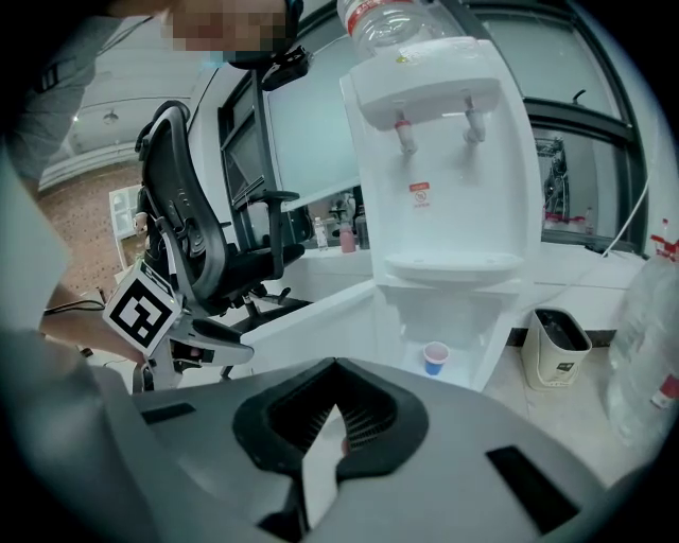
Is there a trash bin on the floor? Yes, there is.
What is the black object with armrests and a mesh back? An office chair
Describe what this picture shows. A wide-angle view from a gripper shows a white water dispenser with its lower compartment open and a small cup inside, beside a black office chair, a bin and a large clear bottle.
How far is the spot at pixel x=198, y=233 away from the spot at pixel x=447, y=167 (cm)? Answer in JSON. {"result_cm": 69.0}
The small paper cup located at x=433, y=357 and the spot at pixel x=309, y=262: distance (cm)? Answer in JSON. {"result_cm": 71.3}
Which object lies further away from the lens, the spot at pixel x=410, y=143 or the spot at pixel x=198, y=233? Answer in JSON. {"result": "spot at pixel x=198, y=233"}
How far off is the small paper cup located at x=433, y=357 from whoever took this picture (cm)? Answer in JSON. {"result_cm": 38.4}
